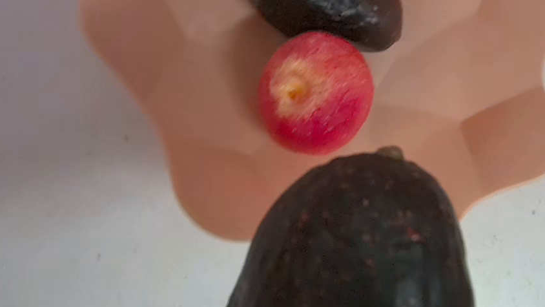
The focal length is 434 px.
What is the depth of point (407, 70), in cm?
27.8
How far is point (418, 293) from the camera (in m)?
0.08
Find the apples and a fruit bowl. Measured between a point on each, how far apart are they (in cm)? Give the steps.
Apples: pixel (316, 100), depth: about 20.3 cm
Fruit bowl: pixel (520, 129), depth: about 24.1 cm
Offset across the image: about 11.3 cm
Depth offset = 24.1 - 20.3 = 3.8 cm
Total distance = sqrt(offset across the image^2 + depth offset^2) = sqrt(11.3^2 + 3.8^2) = 11.9 cm
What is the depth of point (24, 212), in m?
0.22
